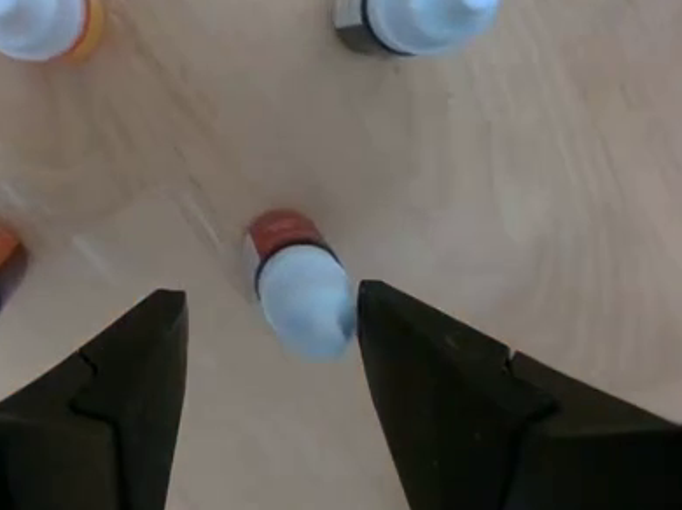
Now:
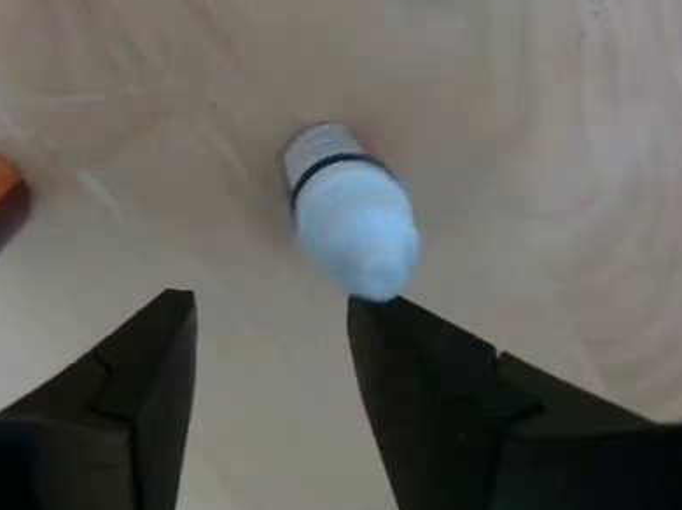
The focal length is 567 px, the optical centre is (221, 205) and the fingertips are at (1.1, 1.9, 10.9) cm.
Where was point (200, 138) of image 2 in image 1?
[179, 208]
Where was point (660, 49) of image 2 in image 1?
[548, 138]
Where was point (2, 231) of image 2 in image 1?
[6, 288]
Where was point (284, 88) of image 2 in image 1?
[250, 170]
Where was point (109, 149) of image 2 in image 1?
[99, 215]
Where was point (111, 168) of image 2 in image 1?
[100, 232]
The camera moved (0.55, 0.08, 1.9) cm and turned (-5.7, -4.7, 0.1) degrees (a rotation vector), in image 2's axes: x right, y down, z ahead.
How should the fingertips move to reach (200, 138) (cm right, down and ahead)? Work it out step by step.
Same point in image 1: (179, 208)
Lens distortion: small
With the camera's turn undone = (179, 208) rotated by (5.7, 4.7, -0.1) degrees = (225, 152)
Parallax in x = 225 - 200 = 25 px
Pixels from centre = 225 - 221 = 4 px
Depth = (focal length * move right - pixels from centre * move ahead) / parallax = (567 * 0.55 - 4 * 1.9) / 25 = (311.85 - 7.6) / 25 = 304.25 / 25 = 12.2 cm
Right of the camera = (x - centre x) * depth / focal length = (200 - 221) * 12.2 / 567 = -0.5 cm
Down from the camera = (y - centre y) * depth / focal length = (138 - 205) * 12.2 / 567 = -1.4 cm
From the fingertips = (right, down, depth) - fingertips = (-0.5, -1.4, 12.2) - (1.1, 1.9, 10.9) = (-1.6, -3.3, 1.3) cm
Would the fingertips close on that exact spot? no
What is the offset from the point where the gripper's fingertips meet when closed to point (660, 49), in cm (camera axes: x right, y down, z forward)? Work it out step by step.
Same point in image 1: (548, 138)
Lens distortion: small
With the camera's turn undone = (548, 138) rotated by (5.7, 4.7, -0.1) degrees = (620, 74)
Parallax in x = 620 - 660 = -40 px
Pixels from centre = 620 - 221 = 399 px
Depth = (focal length * move right - pixels from centre * move ahead) / parallax = (567 * 0.55 - 399 * 1.9) / (-40) = (311.85 - 758.1) / (-40) = -446.25 / (-40) = 11.2 cm
Right of the camera = (x - centre x) * depth / focal length = (660 - 221) * 11.2 / 567 = 8.7 cm
Down from the camera = (y - centre y) * depth / focal length = (49 - 205) * 11.2 / 567 = -3.1 cm
From the fingertips = (right, down, depth) - fingertips = (8.7, -3.1, 11.2) - (1.1, 1.9, 10.9) = (7.6, -5.0, 0.3) cm
Would the fingertips close on that exact spot? no
